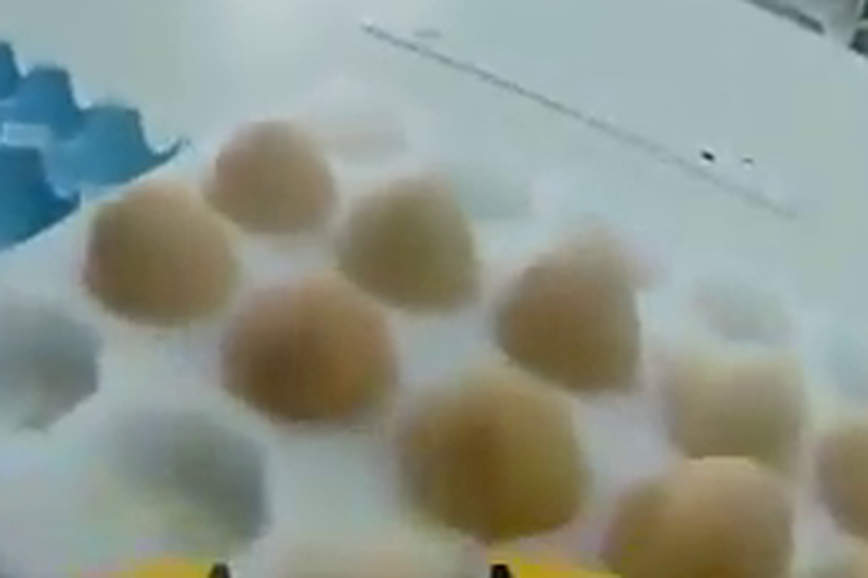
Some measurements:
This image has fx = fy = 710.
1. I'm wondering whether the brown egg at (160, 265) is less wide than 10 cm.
yes
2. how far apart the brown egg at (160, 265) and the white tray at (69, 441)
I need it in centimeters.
5.5 cm
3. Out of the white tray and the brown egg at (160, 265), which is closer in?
the white tray
